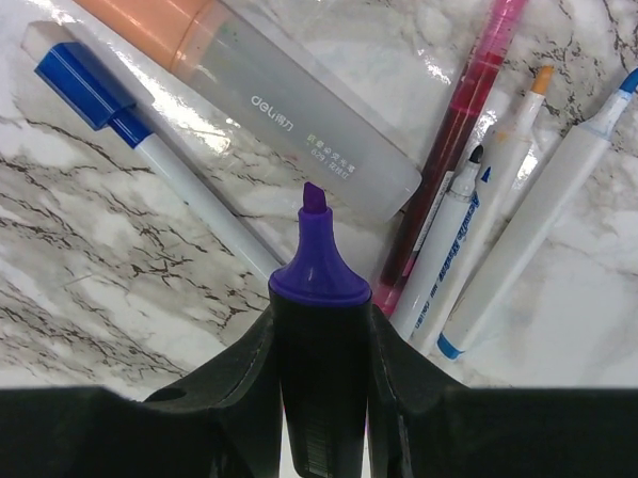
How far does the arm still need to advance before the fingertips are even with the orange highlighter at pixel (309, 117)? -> 2.8 centimeters
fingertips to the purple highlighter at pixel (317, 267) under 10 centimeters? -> Yep
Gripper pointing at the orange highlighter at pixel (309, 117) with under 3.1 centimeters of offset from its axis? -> Nope
